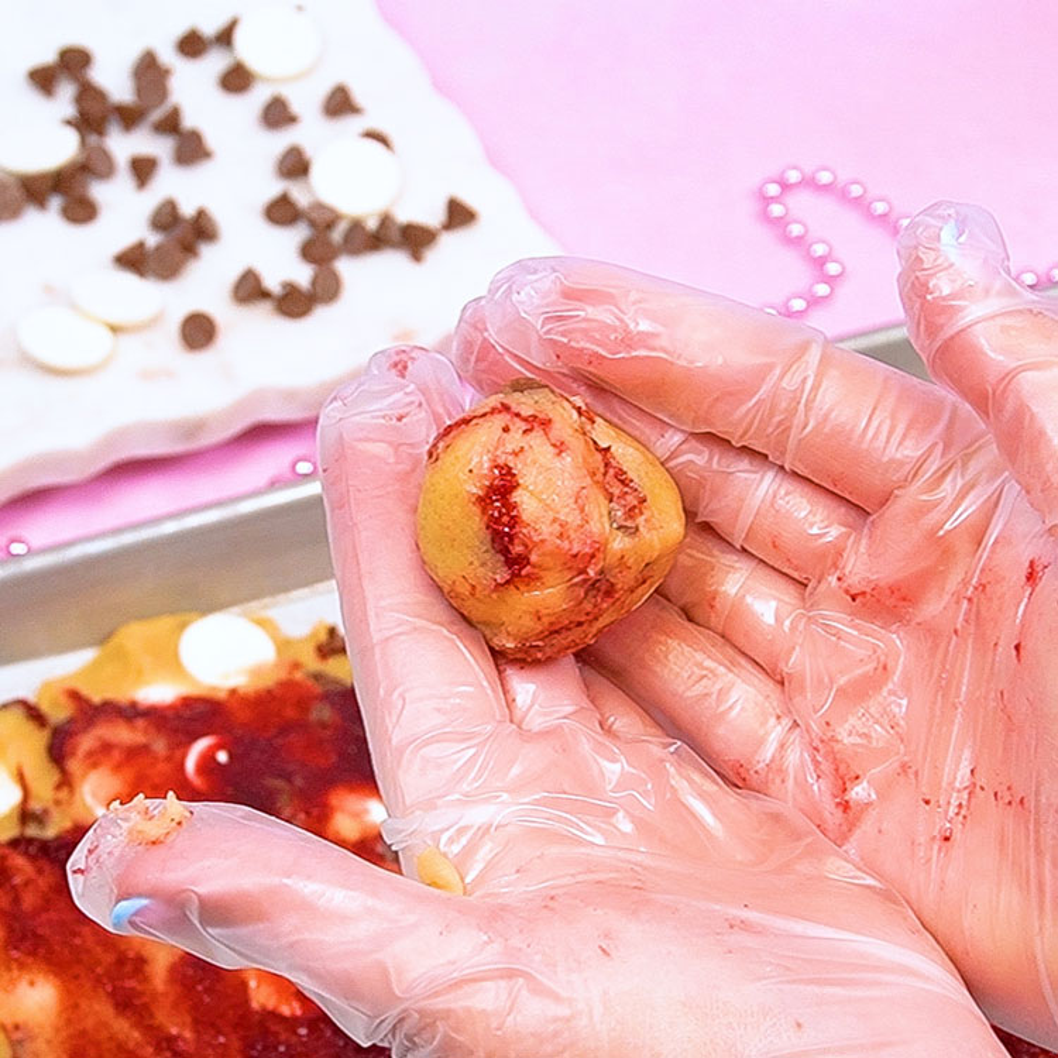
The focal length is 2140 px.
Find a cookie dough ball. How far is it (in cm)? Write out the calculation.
Location: (545, 521)
Endpoints: (471, 411), (612, 619)
Size in pixels = sqrt((612 - 471)^2 + (619 - 411)^2) = 251 px
Physical size: about 3.8 cm
Depth = focal length * physical size / size in pixels = 2140 * 3.8 / 251 = 32.4 cm
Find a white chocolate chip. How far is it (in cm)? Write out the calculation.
Location: (225, 649)
Endpoints: (177, 651), (274, 648)
Size in pixels = sqrt((274 - 177)^2 + (651 - 648)^2) = 97 px
Physical size: about 1.9 cm
Depth = focal length * physical size / size in pixels = 2140 * 1.9 / 97 = 41.9 cm
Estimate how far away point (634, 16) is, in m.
0.526
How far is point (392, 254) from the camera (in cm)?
45.8
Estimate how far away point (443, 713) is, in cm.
32.8
